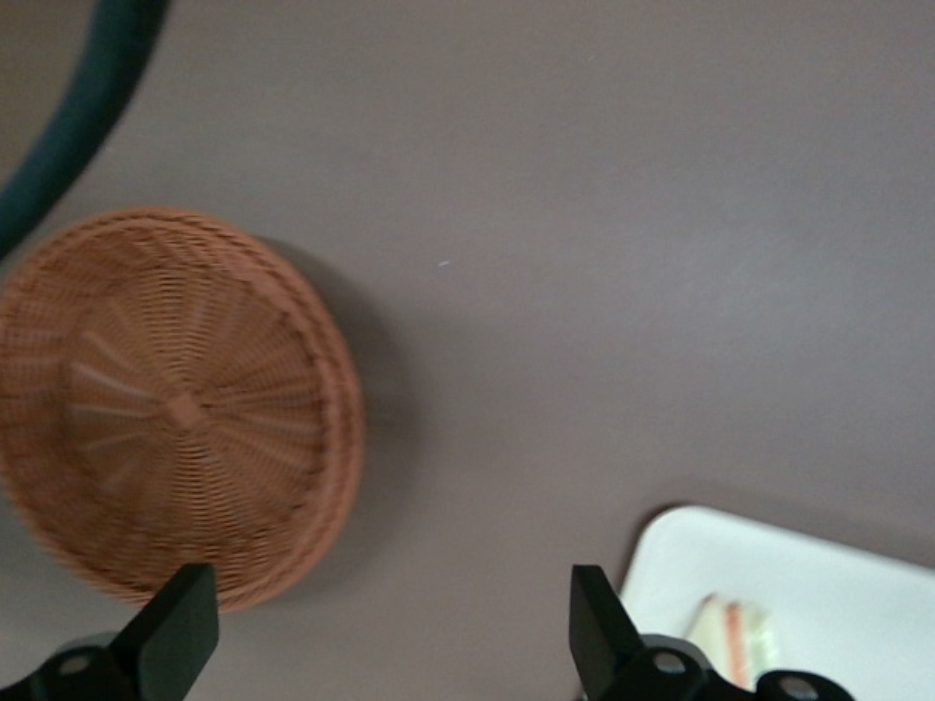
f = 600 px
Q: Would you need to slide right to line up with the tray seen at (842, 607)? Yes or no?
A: Yes.
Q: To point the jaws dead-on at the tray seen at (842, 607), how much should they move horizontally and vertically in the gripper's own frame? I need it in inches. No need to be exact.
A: right: 12, down: 6
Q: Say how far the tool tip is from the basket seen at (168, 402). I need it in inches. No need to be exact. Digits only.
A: 14
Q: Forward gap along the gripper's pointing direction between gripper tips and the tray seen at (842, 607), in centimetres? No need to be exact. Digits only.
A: 24
